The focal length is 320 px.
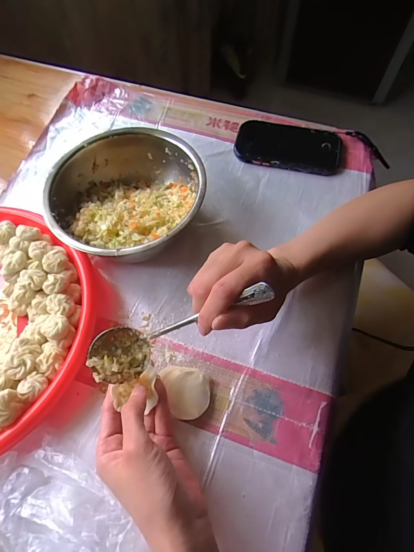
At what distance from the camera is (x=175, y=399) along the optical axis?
321mm

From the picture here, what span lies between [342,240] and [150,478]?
29.0cm

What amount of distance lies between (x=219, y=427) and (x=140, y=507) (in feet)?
0.357

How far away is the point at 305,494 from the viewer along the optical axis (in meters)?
0.295

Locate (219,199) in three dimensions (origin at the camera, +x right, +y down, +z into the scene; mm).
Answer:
(18, -105, 442)

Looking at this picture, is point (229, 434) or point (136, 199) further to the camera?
point (136, 199)

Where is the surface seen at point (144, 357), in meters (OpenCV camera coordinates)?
(-0.058, 0.077, 0.299)

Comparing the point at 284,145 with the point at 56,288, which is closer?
the point at 56,288

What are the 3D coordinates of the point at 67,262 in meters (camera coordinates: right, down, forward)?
(-0.163, -0.015, 0.373)

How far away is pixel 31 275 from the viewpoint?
0.355 metres

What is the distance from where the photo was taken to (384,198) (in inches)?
15.10

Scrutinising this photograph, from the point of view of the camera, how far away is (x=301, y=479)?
0.983ft

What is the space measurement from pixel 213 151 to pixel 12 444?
0.445 m

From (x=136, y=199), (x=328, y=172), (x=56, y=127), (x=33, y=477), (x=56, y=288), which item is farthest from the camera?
(x=56, y=127)

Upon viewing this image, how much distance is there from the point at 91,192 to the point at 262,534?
428mm

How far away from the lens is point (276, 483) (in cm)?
29.9

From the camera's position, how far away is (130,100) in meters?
0.555

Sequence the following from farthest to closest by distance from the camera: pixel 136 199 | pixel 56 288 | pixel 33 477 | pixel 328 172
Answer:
1. pixel 328 172
2. pixel 136 199
3. pixel 56 288
4. pixel 33 477

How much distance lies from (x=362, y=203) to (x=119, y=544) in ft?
1.353

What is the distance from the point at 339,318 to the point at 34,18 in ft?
3.489

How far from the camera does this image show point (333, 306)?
1.232 feet

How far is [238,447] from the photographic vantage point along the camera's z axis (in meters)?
0.314
